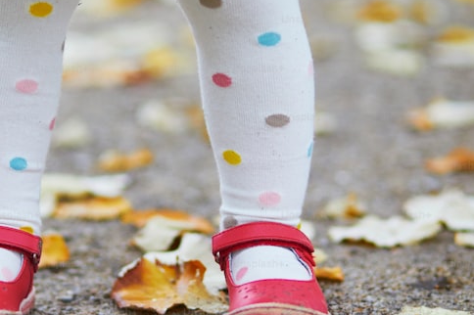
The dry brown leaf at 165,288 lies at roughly 868 mm from the camera.
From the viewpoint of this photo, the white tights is 789 mm away.
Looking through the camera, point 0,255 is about 804 mm away.
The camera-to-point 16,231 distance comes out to 809 mm.
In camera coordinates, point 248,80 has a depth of 789 mm.
